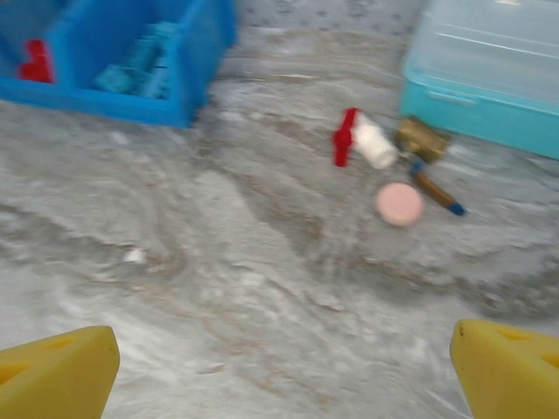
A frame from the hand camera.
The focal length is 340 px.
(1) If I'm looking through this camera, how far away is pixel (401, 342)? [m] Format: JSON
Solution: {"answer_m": 0.31}
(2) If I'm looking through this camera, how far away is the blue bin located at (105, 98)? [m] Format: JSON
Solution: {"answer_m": 0.41}
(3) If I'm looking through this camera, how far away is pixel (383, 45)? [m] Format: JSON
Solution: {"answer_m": 0.51}
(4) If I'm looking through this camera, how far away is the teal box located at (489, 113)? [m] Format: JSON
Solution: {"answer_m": 0.37}
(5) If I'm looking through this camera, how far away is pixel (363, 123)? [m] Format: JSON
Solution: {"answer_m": 0.39}
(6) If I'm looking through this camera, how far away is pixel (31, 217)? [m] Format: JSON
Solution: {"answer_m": 0.40}
